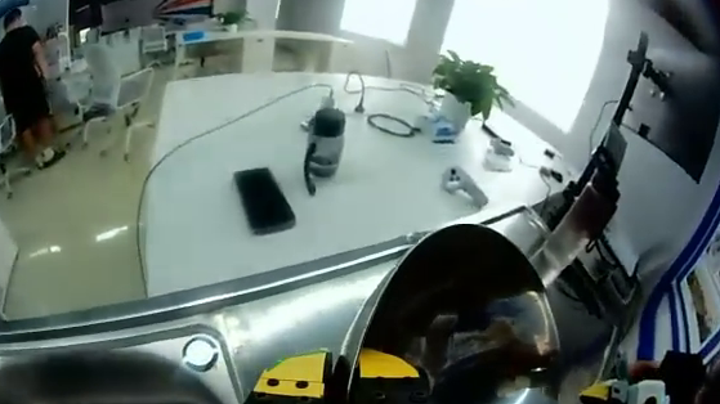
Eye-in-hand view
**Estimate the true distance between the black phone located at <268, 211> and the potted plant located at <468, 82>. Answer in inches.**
40.5in

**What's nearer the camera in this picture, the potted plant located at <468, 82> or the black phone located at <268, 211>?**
the black phone

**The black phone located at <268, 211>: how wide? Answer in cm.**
7.4cm

